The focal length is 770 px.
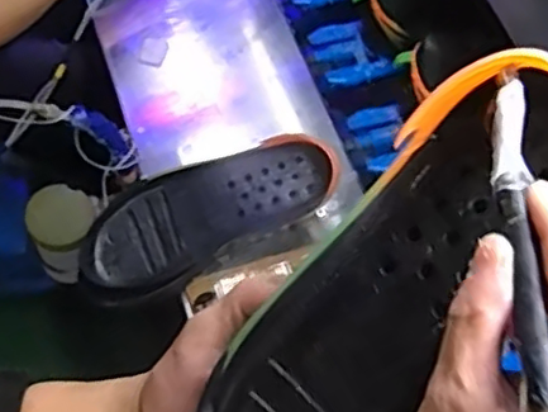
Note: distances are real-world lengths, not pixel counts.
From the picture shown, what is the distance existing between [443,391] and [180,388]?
0.163 metres

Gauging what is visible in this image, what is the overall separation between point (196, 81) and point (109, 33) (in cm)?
15.0

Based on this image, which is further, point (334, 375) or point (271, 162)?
point (271, 162)

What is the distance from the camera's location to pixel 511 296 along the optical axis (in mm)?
269

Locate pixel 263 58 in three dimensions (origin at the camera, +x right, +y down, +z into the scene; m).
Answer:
(-0.013, -0.188, 1.008)

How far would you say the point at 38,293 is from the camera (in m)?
1.648

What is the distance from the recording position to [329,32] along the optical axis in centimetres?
108.1

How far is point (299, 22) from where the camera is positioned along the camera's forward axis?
3.588 ft

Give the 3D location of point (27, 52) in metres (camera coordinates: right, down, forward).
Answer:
(-0.397, -0.245, 1.260)

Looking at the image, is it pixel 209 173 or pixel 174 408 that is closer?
pixel 174 408

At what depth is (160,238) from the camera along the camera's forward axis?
82.7cm

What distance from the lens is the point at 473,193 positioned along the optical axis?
35.7cm

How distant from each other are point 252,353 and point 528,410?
15.7 centimetres

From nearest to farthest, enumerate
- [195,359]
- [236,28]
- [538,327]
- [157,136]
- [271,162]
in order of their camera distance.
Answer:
[538,327]
[195,359]
[271,162]
[157,136]
[236,28]

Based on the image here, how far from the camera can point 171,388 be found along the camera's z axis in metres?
0.390

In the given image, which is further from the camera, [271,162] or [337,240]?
[271,162]

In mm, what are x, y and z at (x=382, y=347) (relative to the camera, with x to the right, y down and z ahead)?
(52, 67, 359)

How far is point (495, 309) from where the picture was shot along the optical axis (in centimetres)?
26.9

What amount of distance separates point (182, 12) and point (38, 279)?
0.808 metres

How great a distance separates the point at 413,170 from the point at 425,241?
3.5cm

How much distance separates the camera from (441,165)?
1.202ft

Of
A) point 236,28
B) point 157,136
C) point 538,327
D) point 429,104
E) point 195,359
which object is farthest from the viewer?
point 236,28

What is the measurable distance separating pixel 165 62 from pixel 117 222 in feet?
0.902
